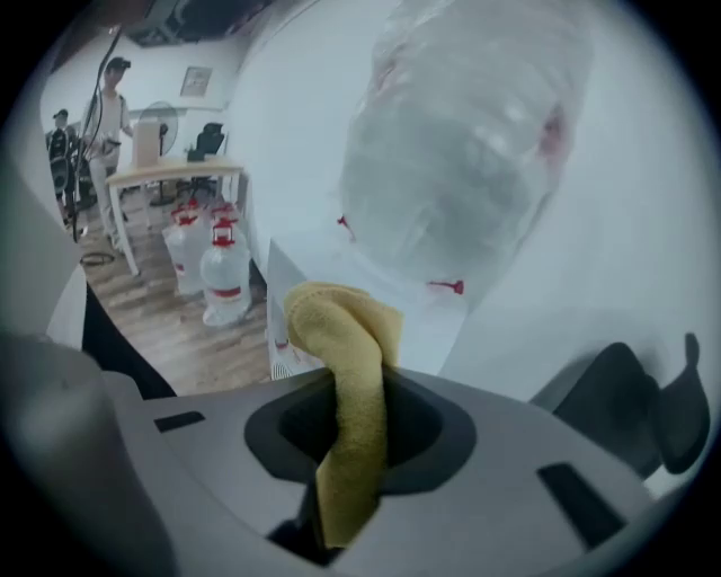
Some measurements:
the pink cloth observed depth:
not in the image
